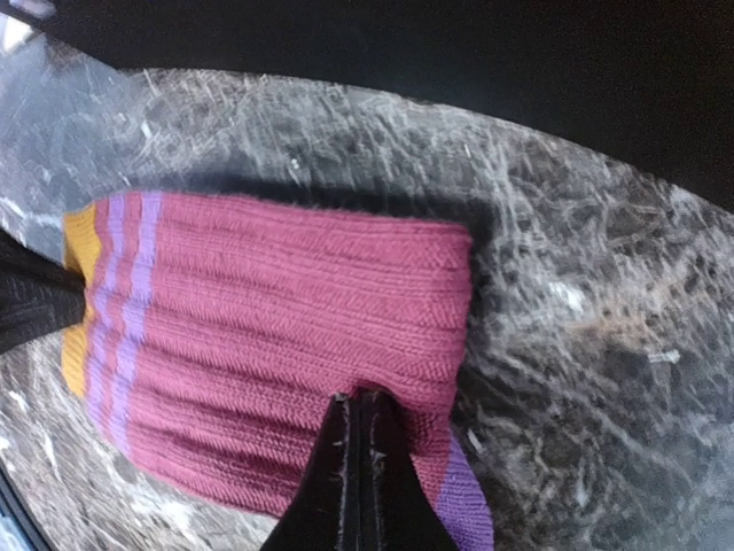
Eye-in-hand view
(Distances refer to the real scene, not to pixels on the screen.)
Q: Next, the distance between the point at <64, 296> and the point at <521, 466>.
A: Around 0.154 m, point to point.
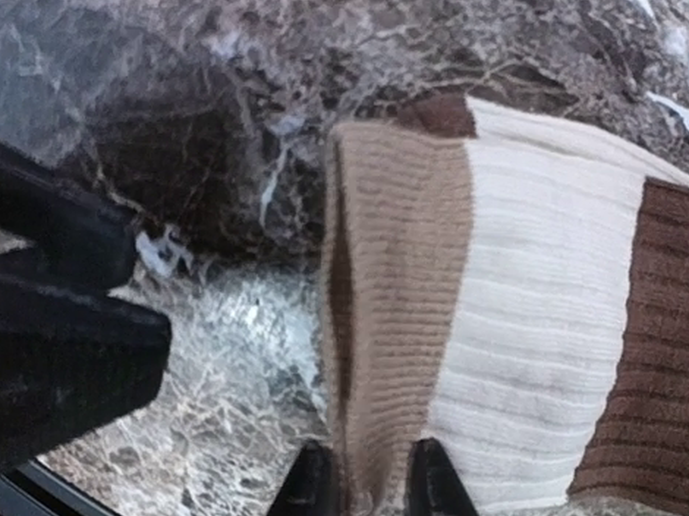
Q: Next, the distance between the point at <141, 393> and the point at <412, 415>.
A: Around 0.054 m, point to point.
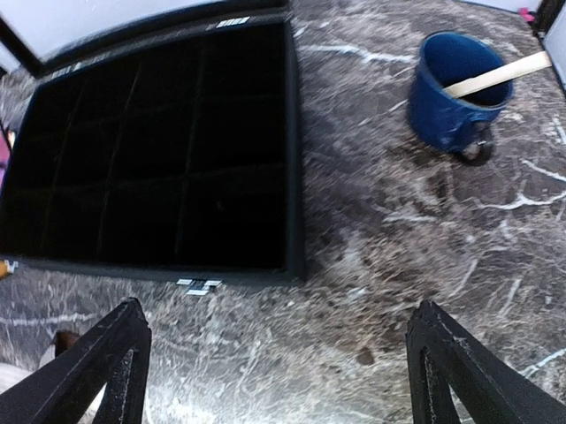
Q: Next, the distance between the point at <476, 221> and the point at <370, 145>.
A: Around 0.126 m, point to point.
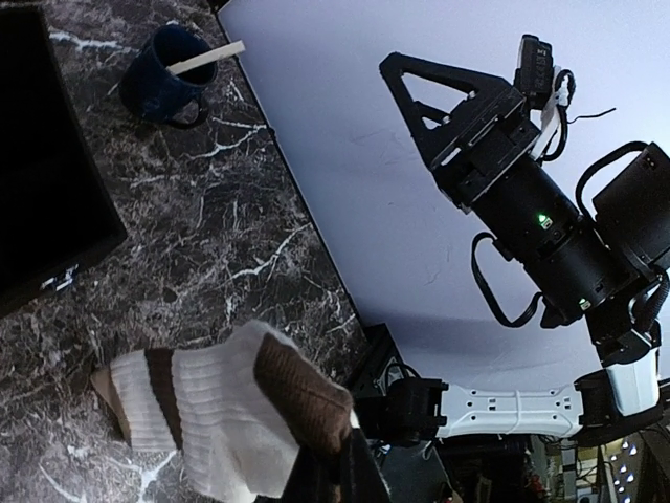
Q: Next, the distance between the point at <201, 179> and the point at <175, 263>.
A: Around 0.118 m, point to point.
